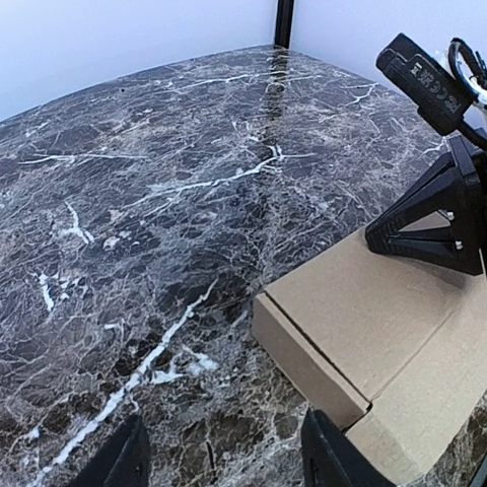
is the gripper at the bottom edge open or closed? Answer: it's open
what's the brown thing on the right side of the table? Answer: it's a cardboard box.
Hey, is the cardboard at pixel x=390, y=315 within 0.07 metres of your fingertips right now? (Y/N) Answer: N
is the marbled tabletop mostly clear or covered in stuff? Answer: it's mostly clear, with just one main item resting on the right side.
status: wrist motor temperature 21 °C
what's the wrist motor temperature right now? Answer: 21 °C
